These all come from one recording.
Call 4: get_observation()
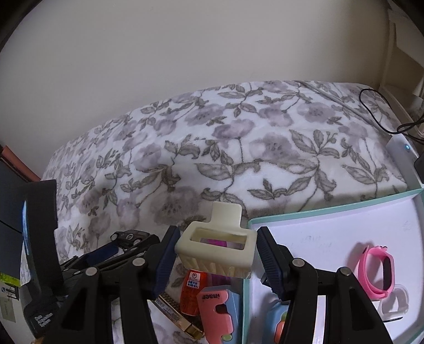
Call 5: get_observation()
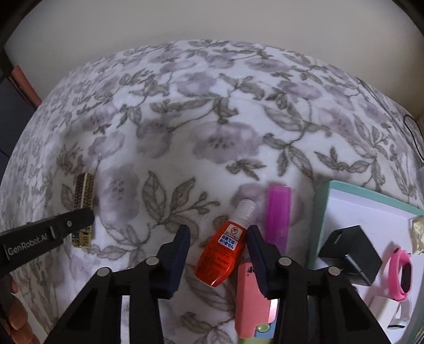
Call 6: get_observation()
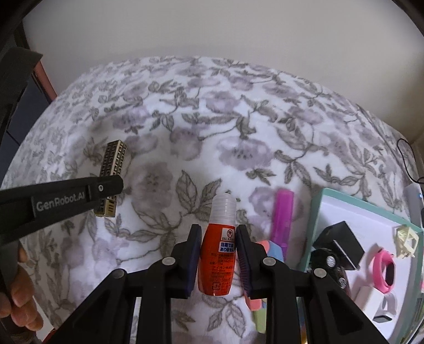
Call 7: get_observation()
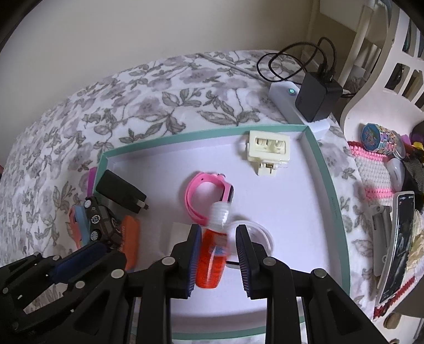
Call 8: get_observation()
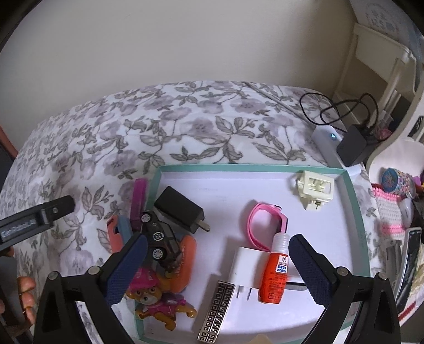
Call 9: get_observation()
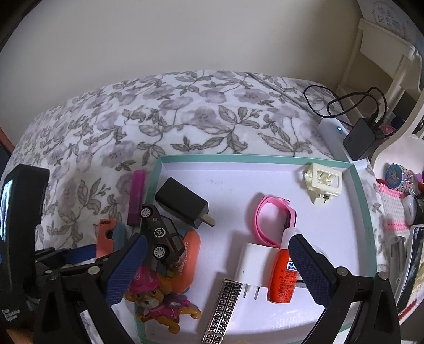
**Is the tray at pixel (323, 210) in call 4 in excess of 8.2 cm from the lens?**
yes

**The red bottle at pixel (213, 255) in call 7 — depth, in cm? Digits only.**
12.3

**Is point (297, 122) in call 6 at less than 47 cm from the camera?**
yes

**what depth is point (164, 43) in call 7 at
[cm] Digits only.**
34.7

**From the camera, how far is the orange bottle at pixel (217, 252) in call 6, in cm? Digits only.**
10.2

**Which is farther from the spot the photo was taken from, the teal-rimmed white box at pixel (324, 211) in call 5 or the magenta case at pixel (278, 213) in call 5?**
magenta case

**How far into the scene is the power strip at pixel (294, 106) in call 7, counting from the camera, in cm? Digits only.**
22.0

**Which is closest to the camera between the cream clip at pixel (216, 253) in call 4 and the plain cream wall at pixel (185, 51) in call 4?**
cream clip

